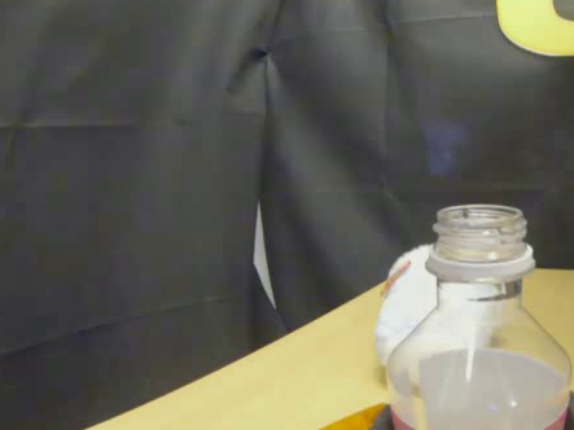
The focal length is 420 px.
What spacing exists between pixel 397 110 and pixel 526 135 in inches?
10.36

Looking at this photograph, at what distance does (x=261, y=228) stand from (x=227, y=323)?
0.866 feet

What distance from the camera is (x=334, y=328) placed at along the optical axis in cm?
51.6

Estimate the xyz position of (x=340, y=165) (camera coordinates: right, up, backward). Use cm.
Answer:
(11.0, 11.8, -86.4)

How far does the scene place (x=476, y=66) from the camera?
2.193 feet

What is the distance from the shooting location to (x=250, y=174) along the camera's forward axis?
93.6cm

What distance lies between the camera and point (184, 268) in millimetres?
843

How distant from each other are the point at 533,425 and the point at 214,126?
0.873 m

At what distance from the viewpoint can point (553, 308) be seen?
44.6cm

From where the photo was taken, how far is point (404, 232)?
2.625 ft

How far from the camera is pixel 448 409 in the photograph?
0.311ft

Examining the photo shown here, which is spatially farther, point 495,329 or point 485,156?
point 485,156

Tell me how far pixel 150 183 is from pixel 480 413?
80.0cm

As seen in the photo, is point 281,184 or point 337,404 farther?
point 281,184

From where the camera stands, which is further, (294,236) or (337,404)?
(294,236)

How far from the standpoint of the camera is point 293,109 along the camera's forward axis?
91.9cm

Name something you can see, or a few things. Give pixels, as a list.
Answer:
- clear bottle (480, 409)

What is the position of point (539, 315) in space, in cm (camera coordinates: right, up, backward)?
(30.5, -15.0, -43.3)
